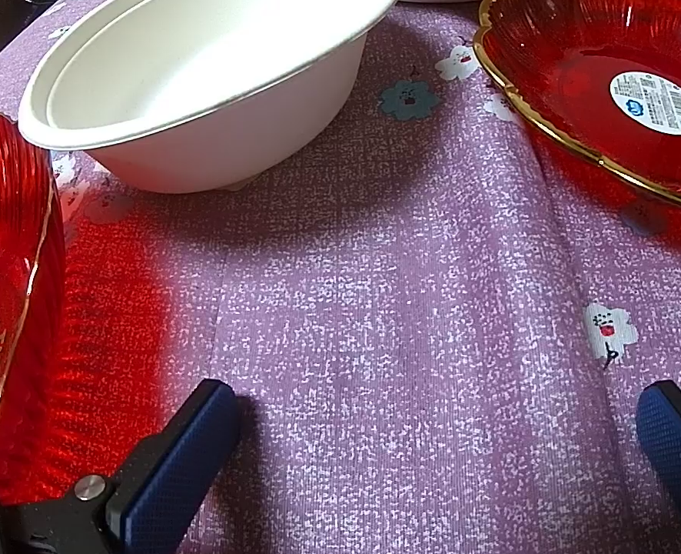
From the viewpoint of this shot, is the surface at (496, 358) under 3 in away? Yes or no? No.
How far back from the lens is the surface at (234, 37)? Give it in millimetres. 199 mm.
